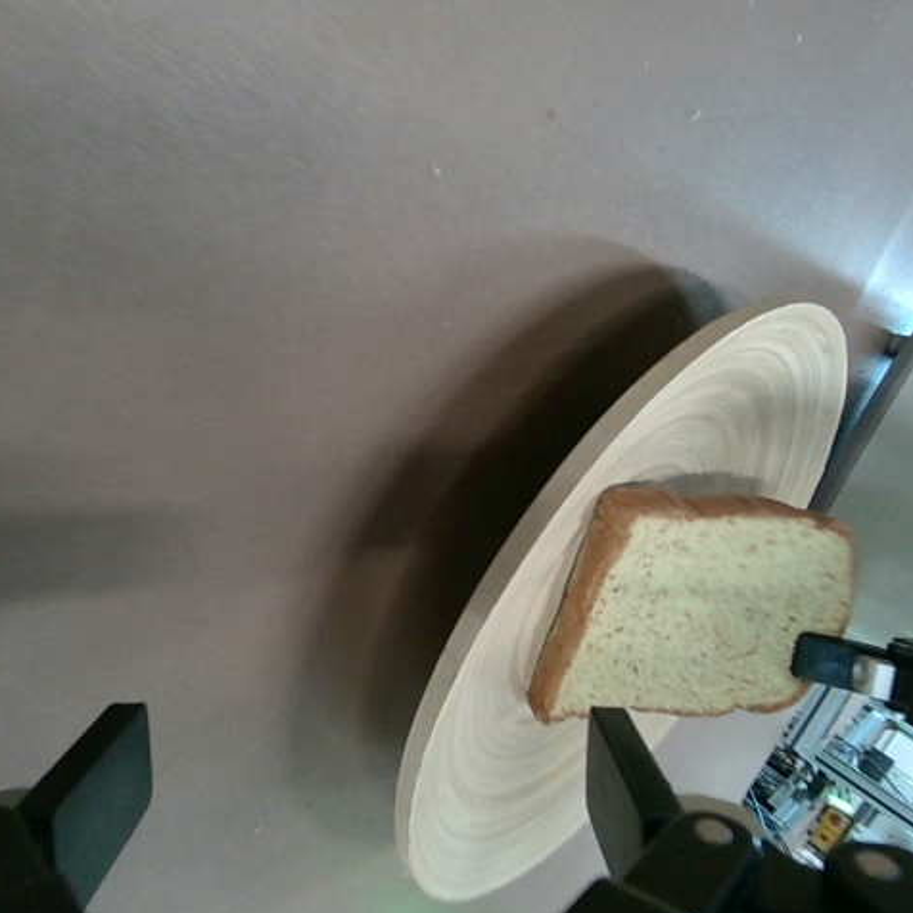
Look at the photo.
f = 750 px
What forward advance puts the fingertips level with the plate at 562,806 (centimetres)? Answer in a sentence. The forward distance from the fingertips along the gripper's pointing direction to the plate at 562,806 is 21.3cm.
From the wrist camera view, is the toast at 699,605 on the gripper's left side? No
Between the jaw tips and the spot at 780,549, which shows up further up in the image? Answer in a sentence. In the image, the spot at 780,549 appears further up.
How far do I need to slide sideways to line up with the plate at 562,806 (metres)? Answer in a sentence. To line the gripper up with the plate at 562,806, it needs to move 0.088m right.
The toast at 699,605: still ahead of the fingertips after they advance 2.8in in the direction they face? Yes
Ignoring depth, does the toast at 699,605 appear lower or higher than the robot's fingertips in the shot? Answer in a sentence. The toast at 699,605 is higher in the shot.
